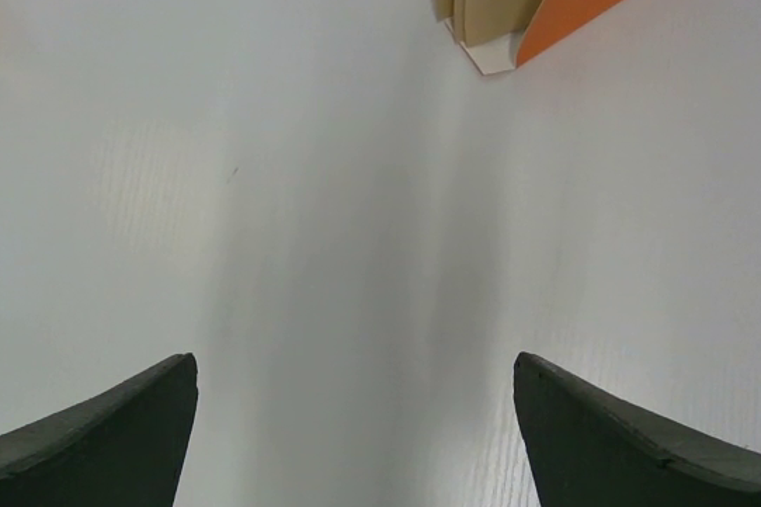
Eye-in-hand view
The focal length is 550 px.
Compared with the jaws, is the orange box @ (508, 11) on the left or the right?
Pretty sure it's right.
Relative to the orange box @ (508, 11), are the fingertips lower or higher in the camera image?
The fingertips are lower in the camera image.
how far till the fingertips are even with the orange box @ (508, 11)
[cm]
About 22.1 centimeters along the axis.
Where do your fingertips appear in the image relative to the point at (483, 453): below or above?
The fingertips appear above the point at (483, 453) in the image.
